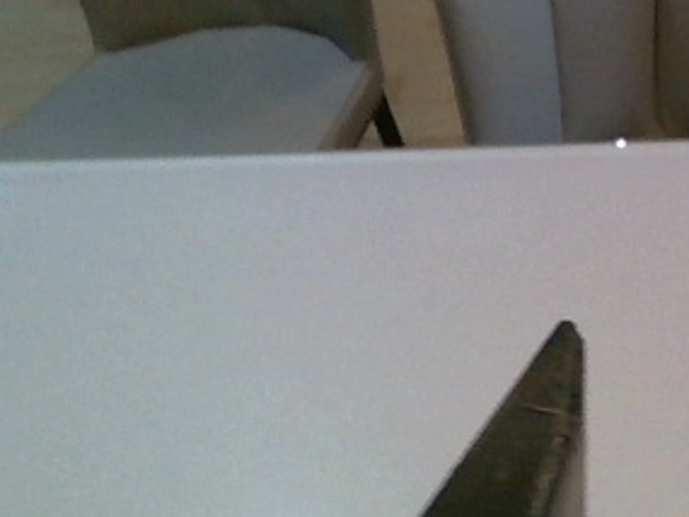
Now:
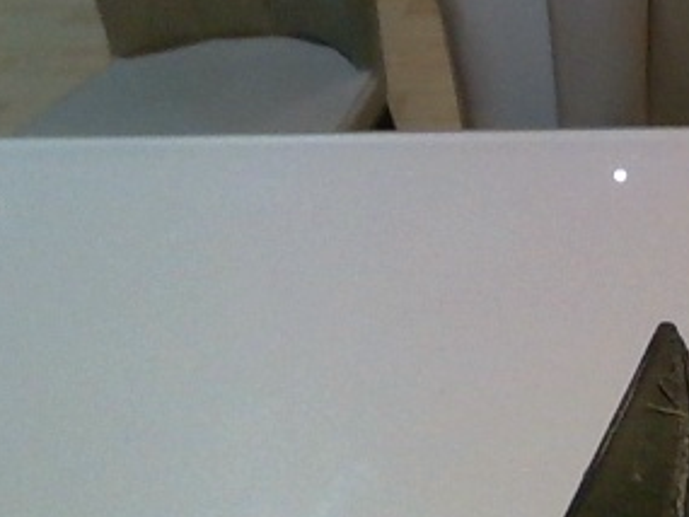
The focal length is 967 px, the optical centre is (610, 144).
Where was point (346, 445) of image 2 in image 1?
[345, 511]
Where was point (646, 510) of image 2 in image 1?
on the gripper
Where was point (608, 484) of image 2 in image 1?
on the gripper
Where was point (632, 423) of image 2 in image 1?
on the gripper
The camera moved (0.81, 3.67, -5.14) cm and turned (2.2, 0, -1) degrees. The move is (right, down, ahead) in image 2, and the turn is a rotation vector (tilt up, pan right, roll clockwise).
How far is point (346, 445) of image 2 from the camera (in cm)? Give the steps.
In image 1: (345, 511)
Lens distortion: small
Without the rotation = (345, 511) rotated by (-2.2, 0, 1) degrees = (334, 549)
Parallax in y = 549 - 445 = 104 px
Pixels from centre = 549 - 144 = 405 px
Depth = (focal length * move down - pixels from centre * move ahead) / parallax = (967 * 3.67 - 405 * (-5.14)) / 104 = (3548.89 - (-2081.7)) / 104 = 5630.59 / 104 = 54.1 cm
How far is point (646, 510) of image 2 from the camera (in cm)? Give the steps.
In image 1: it moves with the camera, so can't triangulate
Estimated depth ~ 7.3 cm
